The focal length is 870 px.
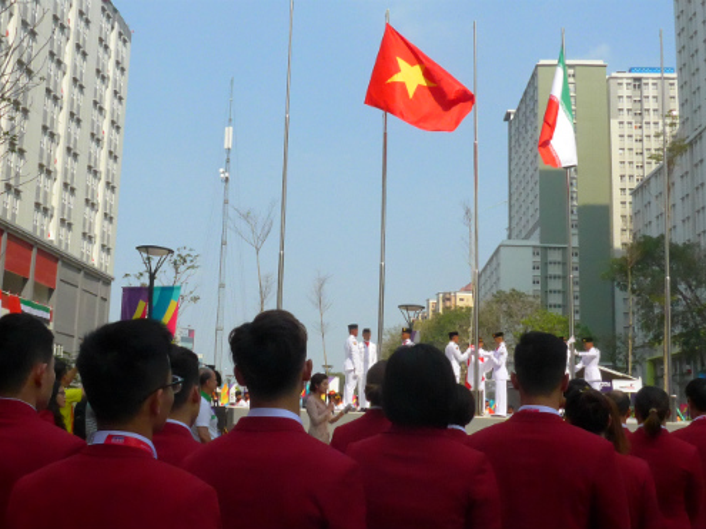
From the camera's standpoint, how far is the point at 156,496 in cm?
205

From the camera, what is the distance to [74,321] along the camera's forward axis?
45.5 m

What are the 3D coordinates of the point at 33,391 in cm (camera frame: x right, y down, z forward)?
(-118, 47, 323)

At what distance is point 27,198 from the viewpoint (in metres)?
40.8

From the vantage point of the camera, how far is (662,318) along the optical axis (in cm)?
4872

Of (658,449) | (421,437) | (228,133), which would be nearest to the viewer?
(421,437)

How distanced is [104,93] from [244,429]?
5188 cm

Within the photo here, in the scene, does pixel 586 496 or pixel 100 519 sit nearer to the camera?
pixel 100 519

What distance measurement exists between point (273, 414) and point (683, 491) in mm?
2667

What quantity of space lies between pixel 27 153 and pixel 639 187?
5328 centimetres

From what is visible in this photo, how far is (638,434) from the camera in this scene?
4.61m

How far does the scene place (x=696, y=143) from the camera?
6459 centimetres

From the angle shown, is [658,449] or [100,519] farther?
[658,449]

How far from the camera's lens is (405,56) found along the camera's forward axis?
16.4 meters

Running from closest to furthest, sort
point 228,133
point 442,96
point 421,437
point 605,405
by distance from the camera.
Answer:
point 421,437 < point 605,405 < point 442,96 < point 228,133

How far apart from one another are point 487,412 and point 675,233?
168 ft

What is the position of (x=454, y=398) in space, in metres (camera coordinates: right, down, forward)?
(0.35, 0.46, 2.96)

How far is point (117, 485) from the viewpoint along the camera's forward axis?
6.84ft

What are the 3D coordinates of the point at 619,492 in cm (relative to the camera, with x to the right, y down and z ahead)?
(94, 80, 303)

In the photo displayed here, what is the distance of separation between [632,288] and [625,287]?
1595 mm

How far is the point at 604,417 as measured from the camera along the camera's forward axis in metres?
3.64

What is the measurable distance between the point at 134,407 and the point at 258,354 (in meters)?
0.50

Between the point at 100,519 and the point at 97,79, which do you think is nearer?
the point at 100,519
